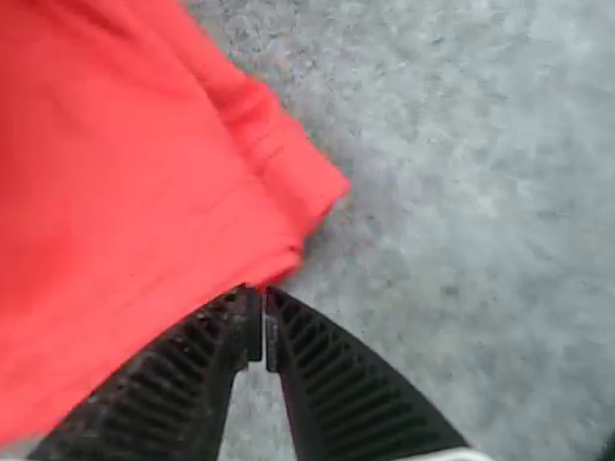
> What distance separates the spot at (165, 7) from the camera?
158 mm
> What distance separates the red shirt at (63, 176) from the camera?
159 mm
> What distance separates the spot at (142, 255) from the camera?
164 mm
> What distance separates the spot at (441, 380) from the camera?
194 mm
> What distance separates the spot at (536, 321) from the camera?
196 mm
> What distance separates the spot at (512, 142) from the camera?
184 mm
